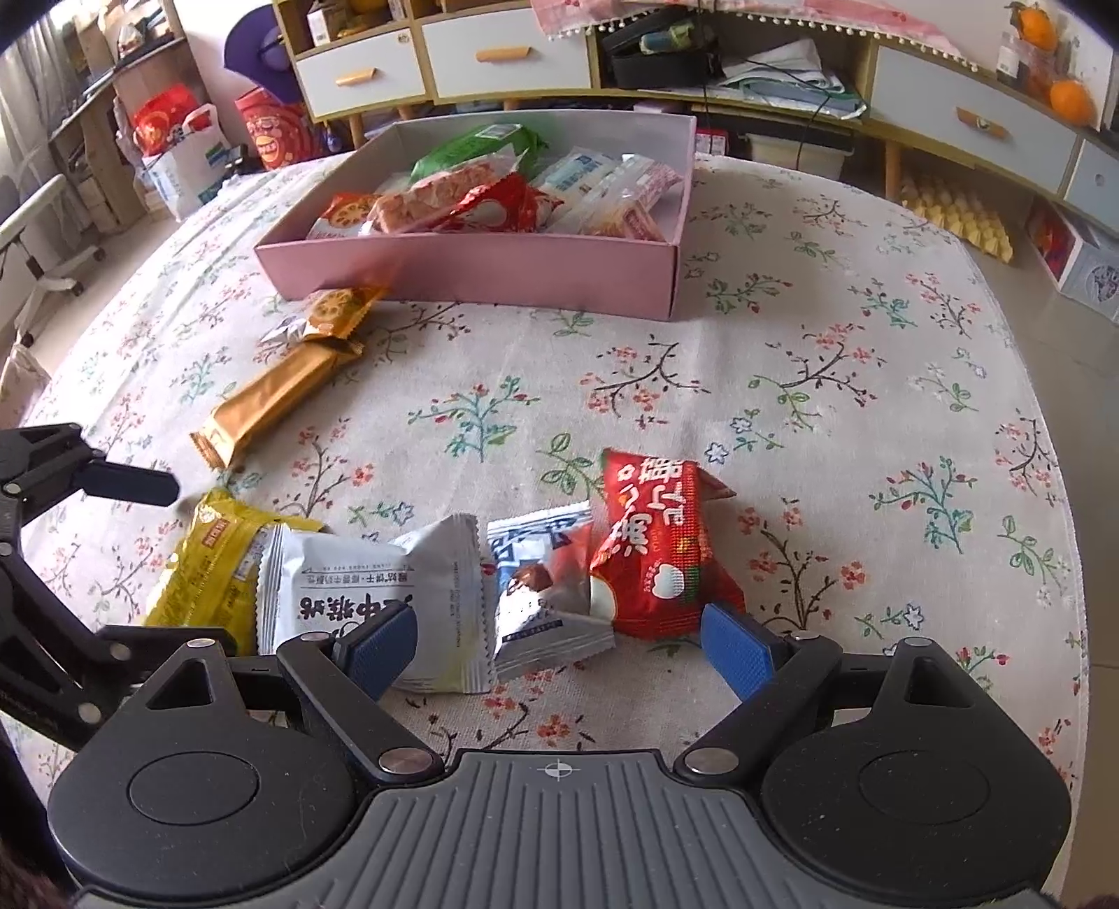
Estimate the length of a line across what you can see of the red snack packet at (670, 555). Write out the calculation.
True span ≈ 5.7 cm
Edge pixels: (661, 637), (681, 460)
Apparent span = √((681 - 661)² + (637 - 460)²) = 178 px
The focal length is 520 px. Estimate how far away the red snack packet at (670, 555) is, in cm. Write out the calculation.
Distance from the camera = focal length × true span / apparent span = 520 × 5.7 / 178 = 16.7 cm
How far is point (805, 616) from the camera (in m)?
0.164
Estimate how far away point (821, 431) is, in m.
0.204
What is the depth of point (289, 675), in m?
0.075
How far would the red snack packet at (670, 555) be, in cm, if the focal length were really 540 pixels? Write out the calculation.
Distance from the camera = focal length × true span / apparent span = 540 × 5.7 / 178 = 17.3 cm
